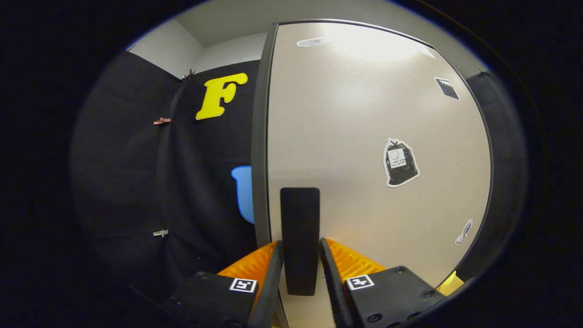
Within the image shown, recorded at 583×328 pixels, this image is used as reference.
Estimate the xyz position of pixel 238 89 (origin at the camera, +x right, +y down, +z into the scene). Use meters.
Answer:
(-0.261, -0.416, 0.646)

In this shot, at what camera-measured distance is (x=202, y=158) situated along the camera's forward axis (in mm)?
641

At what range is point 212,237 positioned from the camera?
0.57m

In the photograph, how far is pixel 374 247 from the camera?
0.12 m

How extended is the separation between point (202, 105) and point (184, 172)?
0.39 metres

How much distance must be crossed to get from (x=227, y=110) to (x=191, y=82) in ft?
1.39

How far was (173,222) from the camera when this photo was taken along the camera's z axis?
590 millimetres

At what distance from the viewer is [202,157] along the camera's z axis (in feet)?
2.10

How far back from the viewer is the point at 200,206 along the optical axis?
1.953ft

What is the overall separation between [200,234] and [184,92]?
0.89 meters

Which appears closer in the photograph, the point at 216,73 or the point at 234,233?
the point at 234,233

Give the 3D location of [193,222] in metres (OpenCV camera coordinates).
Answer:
(-0.489, 0.319, 0.603)

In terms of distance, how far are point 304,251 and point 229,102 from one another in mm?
739

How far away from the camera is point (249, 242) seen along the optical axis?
0.55 metres

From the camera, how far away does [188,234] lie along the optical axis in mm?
593
